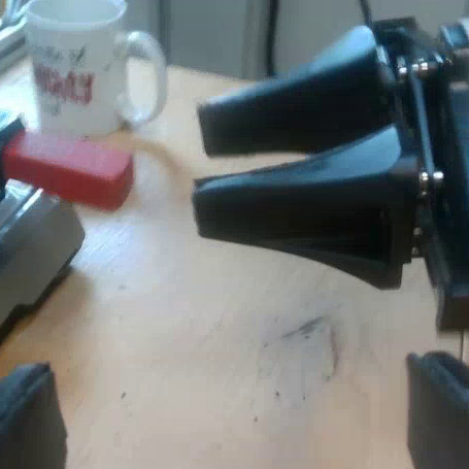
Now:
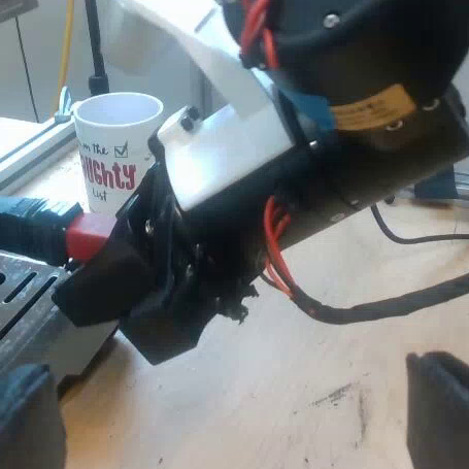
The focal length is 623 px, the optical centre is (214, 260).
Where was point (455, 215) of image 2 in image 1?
hidden
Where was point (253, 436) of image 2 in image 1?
[221, 369]
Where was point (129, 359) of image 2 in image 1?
[86, 287]
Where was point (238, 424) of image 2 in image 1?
[205, 356]
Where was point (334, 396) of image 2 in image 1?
[305, 328]
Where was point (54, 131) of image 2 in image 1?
[1, 35]
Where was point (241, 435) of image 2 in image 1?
[209, 368]
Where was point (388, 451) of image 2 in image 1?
[360, 385]
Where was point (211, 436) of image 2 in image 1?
[177, 369]
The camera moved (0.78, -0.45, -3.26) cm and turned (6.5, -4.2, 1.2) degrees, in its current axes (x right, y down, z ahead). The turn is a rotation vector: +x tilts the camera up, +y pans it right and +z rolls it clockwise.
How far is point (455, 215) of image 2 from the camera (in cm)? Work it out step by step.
Same point in image 1: hidden, so can't triangulate
Depth ≈ 58.8 cm
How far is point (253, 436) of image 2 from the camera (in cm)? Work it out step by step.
Same point in image 1: (221, 369)
Lens distortion: small
With the camera's turn undone = (221, 369) rotated by (-6.5, 4.2, -1.2) degrees = (271, 444)
Shift in x = 271 - 253 = 18 px
Pixels from centre = 271 - 214 = 57 px
Depth = (focal length * move right - pixels from centre * move ahead) / shift = (623 * 0.78 - 57 * (-3.26)) / 18 = (485.94 - (-185.82)) / 18 = 671.76 / 18 = 37.3 cm
